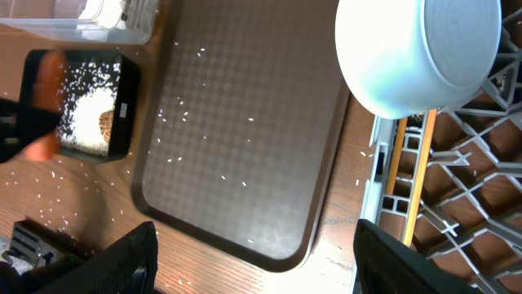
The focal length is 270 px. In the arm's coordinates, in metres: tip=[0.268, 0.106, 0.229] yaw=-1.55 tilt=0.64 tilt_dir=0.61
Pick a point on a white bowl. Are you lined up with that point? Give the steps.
White bowl: at (418, 45)
Spot straight below the gripper: (336, 191)
Gap right in the image ≈ 0.066 m
Gap up in the image ≈ 0.097 m
Image right, in the arm's axes = (cos(yaw), sin(yaw)) = (cos(-1.55), sin(-1.55)) = (0.021, -1.000)
Image up, in the arm's axes = (-sin(yaw), cos(yaw)) = (1.000, 0.021)
Move = gap right · image right + gap up · image up = 0.066 · (0.021, -1.000) + 0.097 · (1.000, 0.021) = (0.098, -0.064) m
Goal = tip + move = (0.268, 0.106) + (0.098, -0.064) = (0.366, 0.042) m
Length of the move = √(0.098² + (-0.064)²) = 0.117 m
Lined up (within 0.02 m)? 0.117 ≥ 0.02, so no
